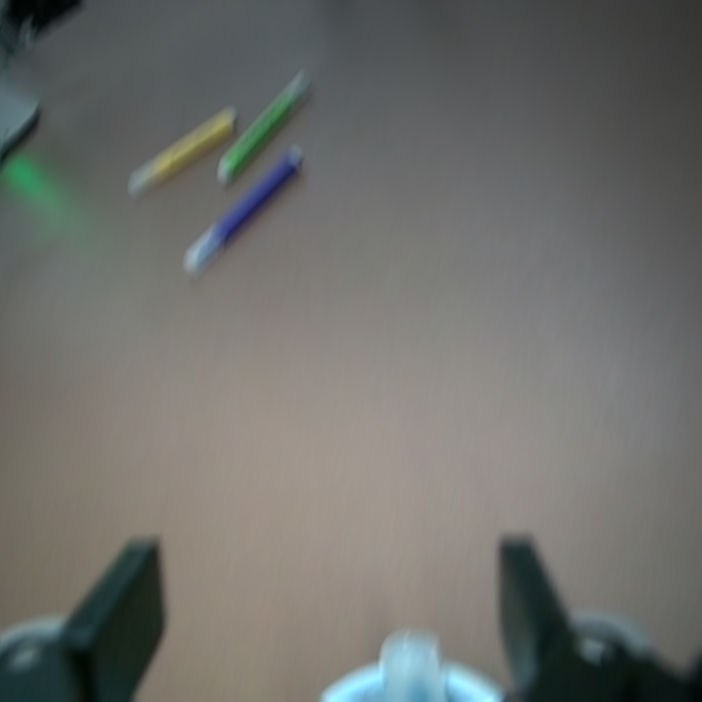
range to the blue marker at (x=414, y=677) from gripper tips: 2in
